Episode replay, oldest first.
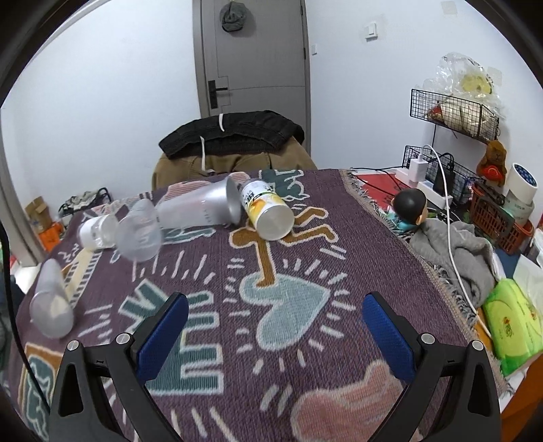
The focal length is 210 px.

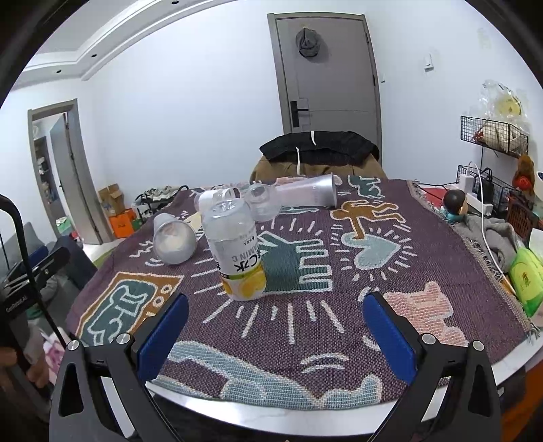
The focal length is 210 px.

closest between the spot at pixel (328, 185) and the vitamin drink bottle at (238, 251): vitamin drink bottle at (238, 251)
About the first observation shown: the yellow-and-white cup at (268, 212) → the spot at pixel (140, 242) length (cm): 21.9
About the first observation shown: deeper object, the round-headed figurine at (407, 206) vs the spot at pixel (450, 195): spot at pixel (450, 195)
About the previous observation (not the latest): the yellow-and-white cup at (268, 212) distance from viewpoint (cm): 30.6
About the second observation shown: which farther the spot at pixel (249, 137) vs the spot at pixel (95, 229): spot at pixel (95, 229)
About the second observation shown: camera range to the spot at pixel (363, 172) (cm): 69.7
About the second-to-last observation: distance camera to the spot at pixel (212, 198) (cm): 32.8
